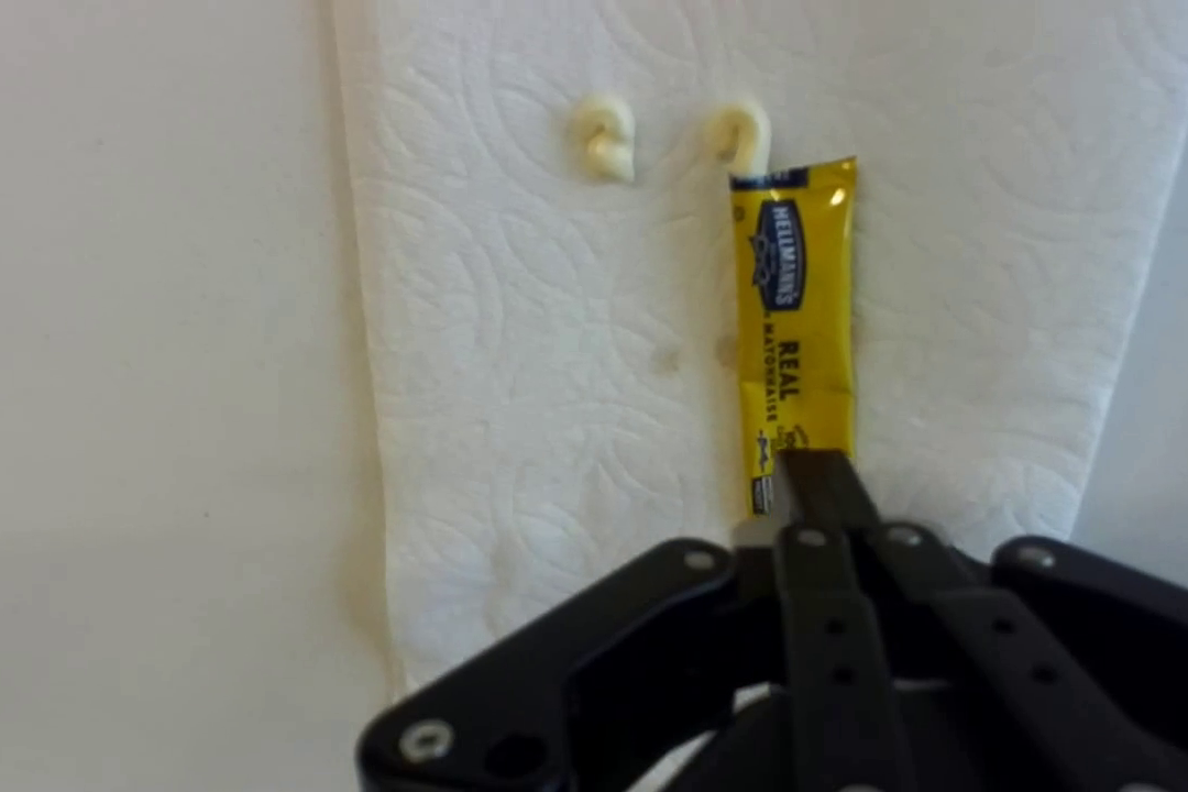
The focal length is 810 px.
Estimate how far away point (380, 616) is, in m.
0.24
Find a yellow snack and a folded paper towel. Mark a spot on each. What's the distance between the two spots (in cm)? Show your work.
Yellow snack: at (814, 329), depth ≈ 19.2 cm
Folded paper towel: at (545, 329), depth ≈ 19.9 cm
Difference in the image plane ≈ 6.5 cm
Depth difference = 19.9 - 19.2 = 0.7 cm
Total distance = √(difference in the image plane² + depth difference²) = √(6.5² + 0.7²) = 6.5 cm
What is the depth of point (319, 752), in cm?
25.9
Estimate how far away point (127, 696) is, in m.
0.25
